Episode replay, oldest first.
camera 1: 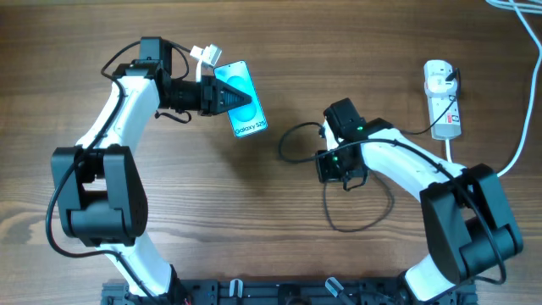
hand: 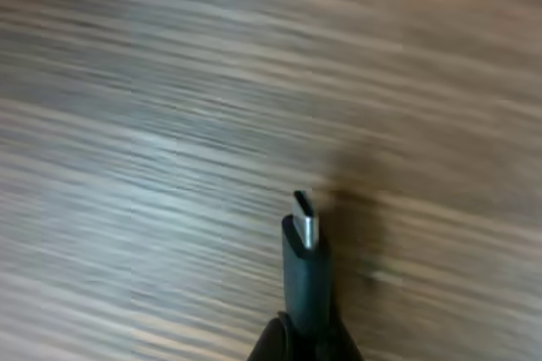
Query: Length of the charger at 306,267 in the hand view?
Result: 26 millimeters.
